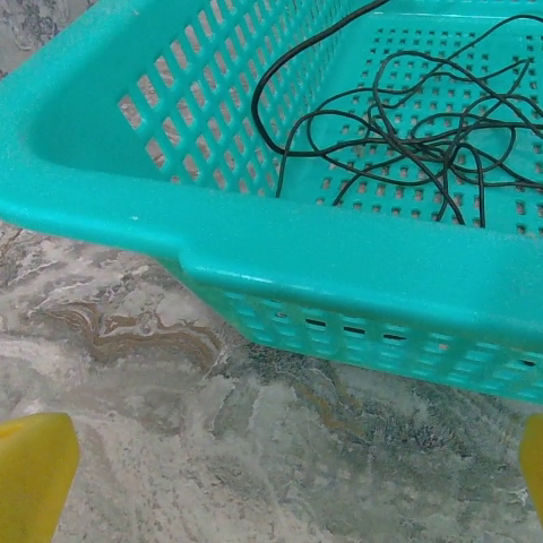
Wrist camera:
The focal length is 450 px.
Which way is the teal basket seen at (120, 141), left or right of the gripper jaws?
left

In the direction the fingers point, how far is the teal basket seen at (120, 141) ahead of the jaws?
47 mm

